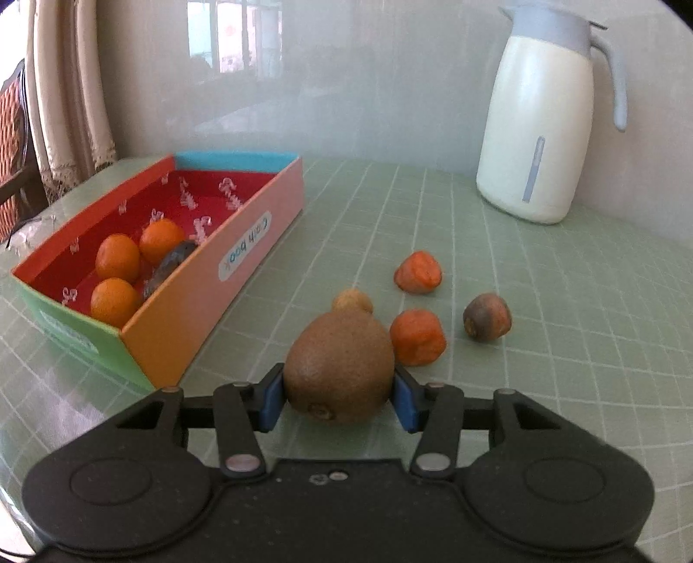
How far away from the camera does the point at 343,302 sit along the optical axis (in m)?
0.19

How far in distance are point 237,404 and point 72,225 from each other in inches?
10.36

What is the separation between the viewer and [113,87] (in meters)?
0.47

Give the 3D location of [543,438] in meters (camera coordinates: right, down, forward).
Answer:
(0.047, 0.033, 0.059)

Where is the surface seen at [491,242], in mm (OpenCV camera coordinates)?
(148, -52, 291)

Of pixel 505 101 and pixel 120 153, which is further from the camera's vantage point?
pixel 120 153

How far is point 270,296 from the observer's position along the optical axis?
231mm

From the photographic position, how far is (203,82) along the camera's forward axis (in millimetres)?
447

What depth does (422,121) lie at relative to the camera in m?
0.41

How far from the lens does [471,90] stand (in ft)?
1.17

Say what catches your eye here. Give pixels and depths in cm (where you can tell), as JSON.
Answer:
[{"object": "kiwi", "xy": [340, 368], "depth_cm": 11.4}, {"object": "table", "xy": [563, 347], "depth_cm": 19.3}, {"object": "white jug", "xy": [537, 130], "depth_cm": 26.1}, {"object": "small yellowish fruit", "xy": [353, 301]}, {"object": "open box", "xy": [208, 299], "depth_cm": 19.0}, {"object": "dark fruit", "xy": [171, 264]}]

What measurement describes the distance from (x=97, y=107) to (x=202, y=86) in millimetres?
275

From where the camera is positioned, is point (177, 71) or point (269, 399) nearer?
point (269, 399)

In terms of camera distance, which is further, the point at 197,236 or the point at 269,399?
the point at 197,236

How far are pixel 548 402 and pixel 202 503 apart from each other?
0.637 feet

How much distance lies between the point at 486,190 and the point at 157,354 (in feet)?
1.23

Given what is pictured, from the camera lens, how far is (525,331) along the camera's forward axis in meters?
0.20

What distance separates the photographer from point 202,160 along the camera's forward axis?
320 millimetres
